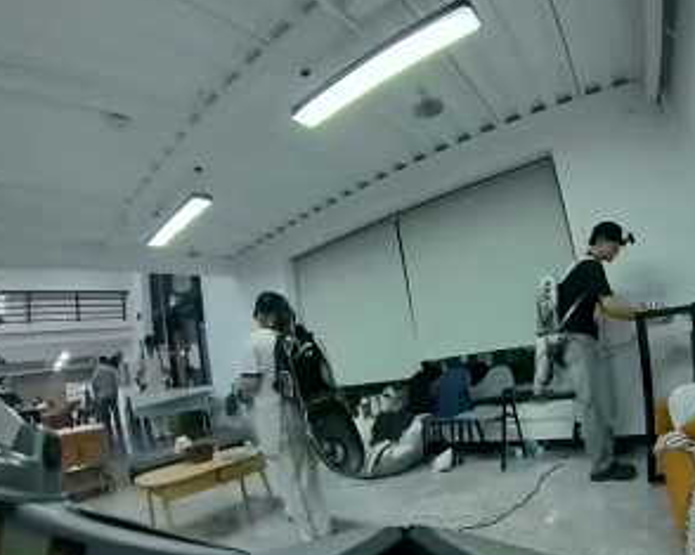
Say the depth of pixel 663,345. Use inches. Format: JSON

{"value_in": 57.1}

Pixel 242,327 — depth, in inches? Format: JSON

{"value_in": 205.6}

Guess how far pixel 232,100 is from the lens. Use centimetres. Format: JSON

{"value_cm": 232.3}

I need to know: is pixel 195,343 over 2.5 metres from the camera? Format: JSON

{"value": true}

